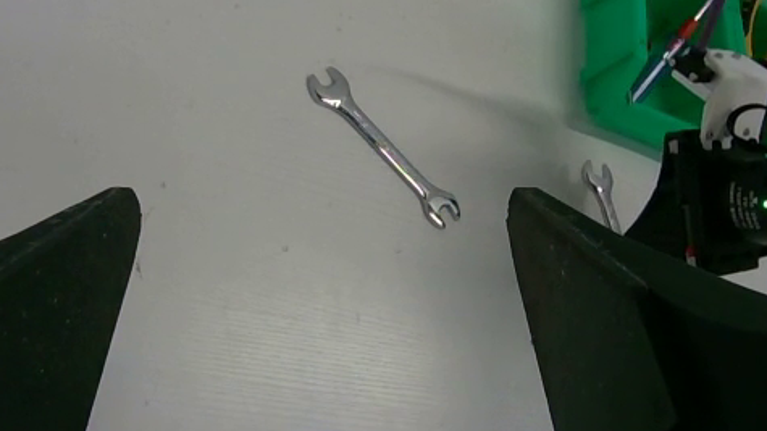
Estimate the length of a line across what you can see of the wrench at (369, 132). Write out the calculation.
Actual size ≈ 13.0 cm
Edges: (327, 86), (442, 212)
Size in the image = sqrt((442 - 327)^2 + (212 - 86)^2) = 171 px
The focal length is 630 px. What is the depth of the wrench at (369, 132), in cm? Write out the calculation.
Distance = focal length * actual size / size in the image = 630 * 13.0 / 171 = 47.9 cm
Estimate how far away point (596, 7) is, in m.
0.61
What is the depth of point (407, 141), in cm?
49.5
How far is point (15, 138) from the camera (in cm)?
38.8
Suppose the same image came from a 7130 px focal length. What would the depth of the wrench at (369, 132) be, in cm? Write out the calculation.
Distance = focal length * actual size / size in the image = 7130 * 13.0 / 171 = 542.0 cm
